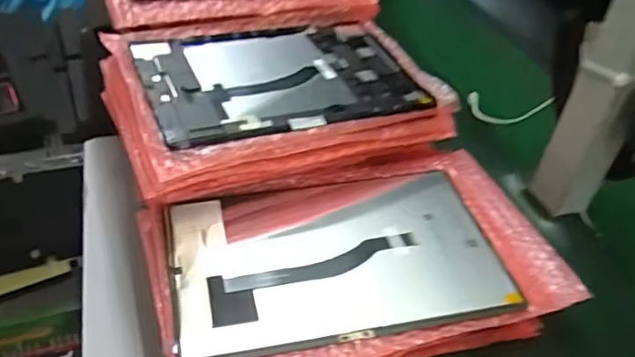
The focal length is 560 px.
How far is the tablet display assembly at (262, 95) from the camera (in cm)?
52.6
